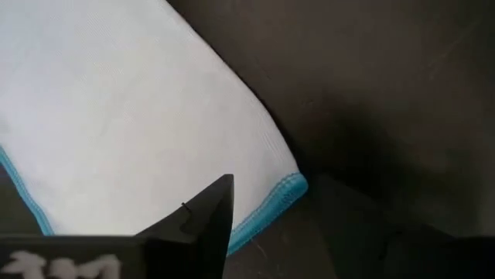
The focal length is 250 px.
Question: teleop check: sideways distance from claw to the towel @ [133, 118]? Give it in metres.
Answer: left: 0.084 metres

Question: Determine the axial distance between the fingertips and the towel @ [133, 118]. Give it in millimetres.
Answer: about 58 millimetres

